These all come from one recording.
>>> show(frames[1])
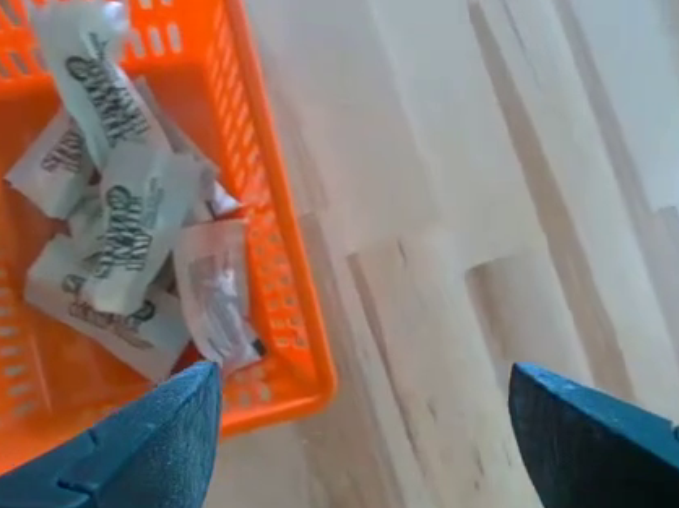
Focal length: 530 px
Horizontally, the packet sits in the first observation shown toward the left.
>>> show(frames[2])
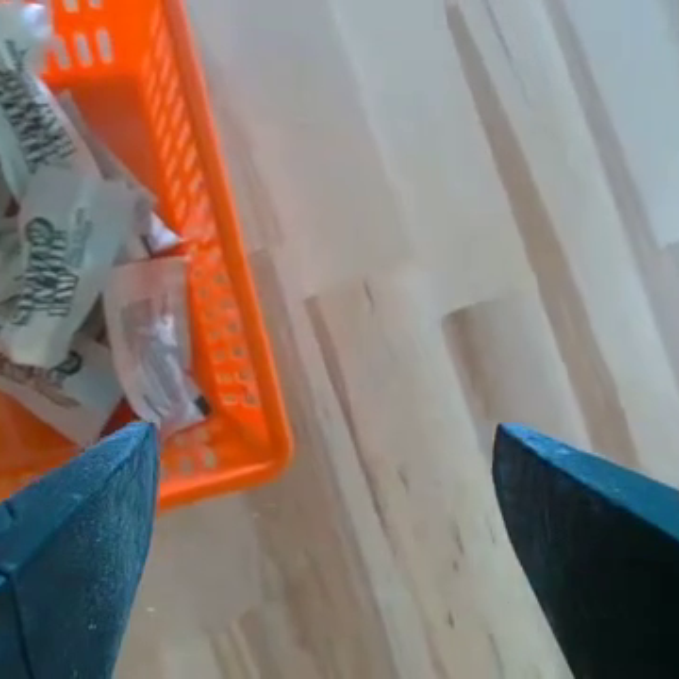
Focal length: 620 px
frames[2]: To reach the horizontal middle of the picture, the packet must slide right.
